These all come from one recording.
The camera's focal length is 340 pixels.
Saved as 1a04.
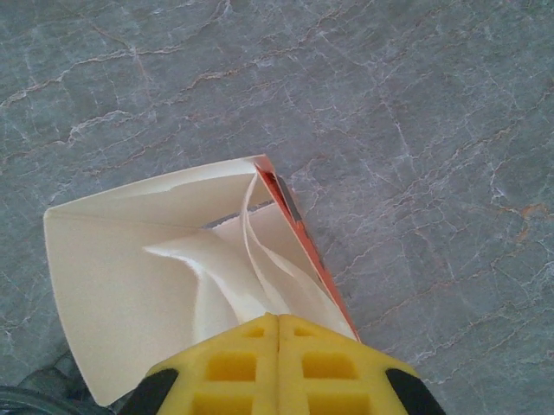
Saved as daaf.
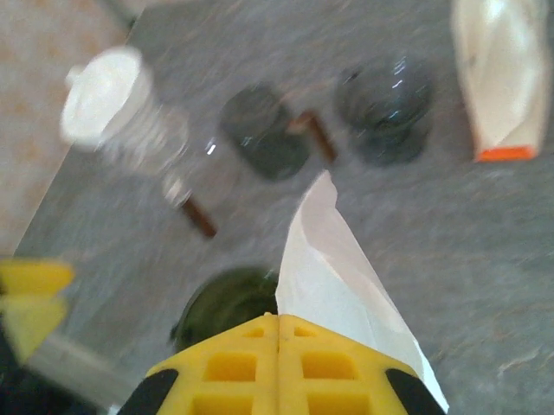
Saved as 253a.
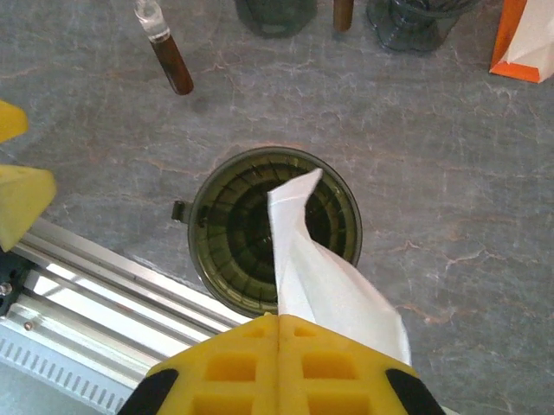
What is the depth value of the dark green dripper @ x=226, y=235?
24.0 cm.

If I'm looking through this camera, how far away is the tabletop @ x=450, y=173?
35.8 cm.

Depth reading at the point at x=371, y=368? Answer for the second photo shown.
6.4 cm.

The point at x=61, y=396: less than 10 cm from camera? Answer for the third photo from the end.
No.

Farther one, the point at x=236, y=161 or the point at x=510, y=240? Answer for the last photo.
The point at x=510, y=240.

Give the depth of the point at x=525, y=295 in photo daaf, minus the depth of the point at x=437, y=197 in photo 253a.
-4.9 cm.

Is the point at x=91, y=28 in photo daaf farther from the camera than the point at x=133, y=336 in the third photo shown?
Yes.

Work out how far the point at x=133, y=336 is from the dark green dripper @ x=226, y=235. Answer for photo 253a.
22.5 cm.

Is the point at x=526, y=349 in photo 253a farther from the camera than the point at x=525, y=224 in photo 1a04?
Yes.

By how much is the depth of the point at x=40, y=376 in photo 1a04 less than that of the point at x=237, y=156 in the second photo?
31.8 cm.

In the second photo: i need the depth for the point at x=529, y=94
30.0 cm.

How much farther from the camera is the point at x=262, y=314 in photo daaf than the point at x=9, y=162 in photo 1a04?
6.5 cm.

